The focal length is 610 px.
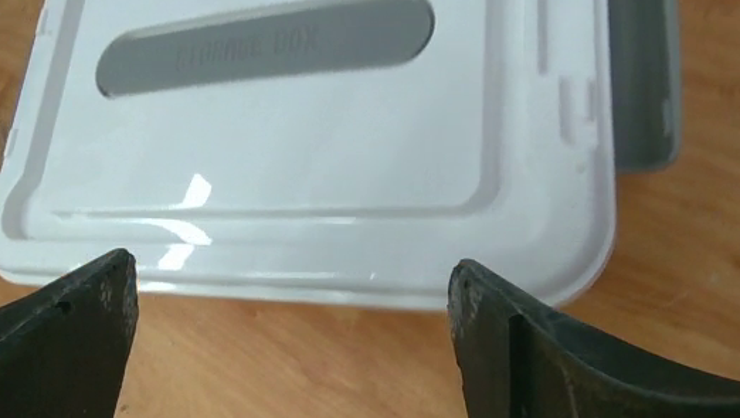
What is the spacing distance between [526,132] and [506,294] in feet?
0.348

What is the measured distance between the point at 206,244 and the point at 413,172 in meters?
0.088

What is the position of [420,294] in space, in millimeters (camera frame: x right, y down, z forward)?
(17, 29, 212)

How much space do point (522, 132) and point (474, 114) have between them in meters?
0.018

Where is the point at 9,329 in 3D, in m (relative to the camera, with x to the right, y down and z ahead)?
(-0.056, 0.019, 0.090)

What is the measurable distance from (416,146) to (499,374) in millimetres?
124

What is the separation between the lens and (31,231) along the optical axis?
27.6cm

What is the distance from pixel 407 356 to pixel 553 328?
26.9 centimetres

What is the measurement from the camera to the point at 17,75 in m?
0.548

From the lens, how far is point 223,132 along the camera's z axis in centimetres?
25.3

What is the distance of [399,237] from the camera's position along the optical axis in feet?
0.706

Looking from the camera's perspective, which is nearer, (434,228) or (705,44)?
(434,228)

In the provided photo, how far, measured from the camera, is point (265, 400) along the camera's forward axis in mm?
380

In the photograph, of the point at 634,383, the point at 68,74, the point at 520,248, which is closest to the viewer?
the point at 634,383

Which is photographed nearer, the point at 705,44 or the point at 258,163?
the point at 258,163

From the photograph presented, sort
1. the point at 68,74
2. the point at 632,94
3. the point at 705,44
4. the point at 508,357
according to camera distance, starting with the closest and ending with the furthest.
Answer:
the point at 508,357
the point at 632,94
the point at 68,74
the point at 705,44

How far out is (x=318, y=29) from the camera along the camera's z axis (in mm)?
251

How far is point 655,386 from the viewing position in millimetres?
75

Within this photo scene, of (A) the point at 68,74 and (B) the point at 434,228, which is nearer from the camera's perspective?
(B) the point at 434,228

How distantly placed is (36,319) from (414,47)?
17.4 cm

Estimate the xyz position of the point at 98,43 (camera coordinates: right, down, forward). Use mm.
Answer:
(-138, -84, 295)

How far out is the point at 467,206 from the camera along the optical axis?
0.209 m

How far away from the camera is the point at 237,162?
0.247m
